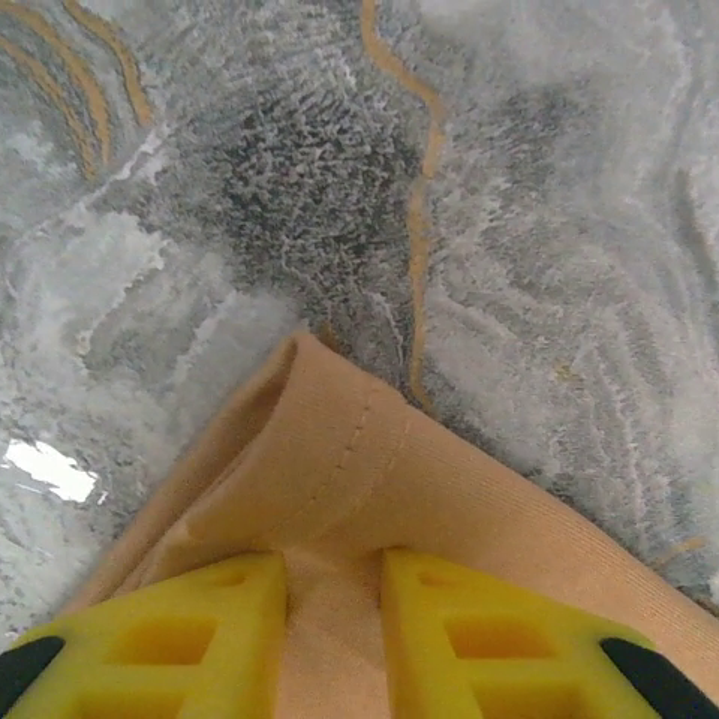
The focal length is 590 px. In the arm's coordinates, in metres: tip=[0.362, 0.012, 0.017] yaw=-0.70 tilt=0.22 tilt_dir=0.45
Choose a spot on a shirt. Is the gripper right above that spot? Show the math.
Shirt: pixel (346, 463)
Where the gripper would land: (330, 581)
Error right in the picture ≈ 0.002 m
Error up in the picture ≈ 0.023 m
Picture right, in the arm's axes = (cos(yaw), sin(yaw)) = (cos(-0.70), sin(-0.70)) = (0.765, -0.644)
Picture up, in the arm's axes = (-sin(yaw), cos(yaw)) = (0.644, 0.765)
Move = error right × picture right + error up × picture up = 0.002 × (0.765, -0.644) + 0.023 × (0.644, 0.765) = (0.016, 0.016) m
New position = tip + move = (0.362, 0.012) + (0.016, 0.016) = (0.378, 0.028) m
Distance to move = √(0.016² + 0.016²) = 0.023 m
Lined up (within 0.02 m)? 0.023 ≥ 0.02, so no
